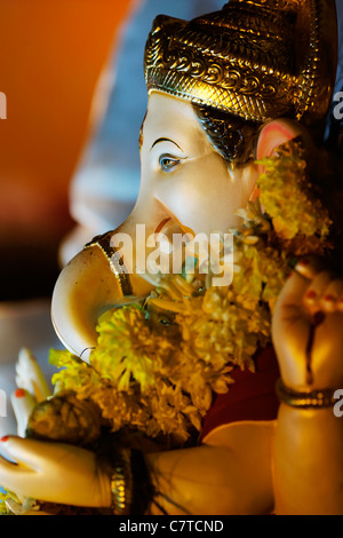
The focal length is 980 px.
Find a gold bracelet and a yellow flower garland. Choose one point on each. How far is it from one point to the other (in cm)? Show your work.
Gold bracelet: at (122, 484), depth ≈ 48.6 cm
Yellow flower garland: at (200, 317), depth ≈ 52.7 cm
Gap in the image plane ≈ 9.0 cm
Depth gap = 52.7 - 48.6 = 4.1 cm
Straight-line distance = √(gap in the image plane² + depth gap²) = √(9.0² + 4.1²) = 9.9 cm
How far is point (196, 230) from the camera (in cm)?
56.7
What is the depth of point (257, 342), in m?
0.53
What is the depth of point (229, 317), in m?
0.51
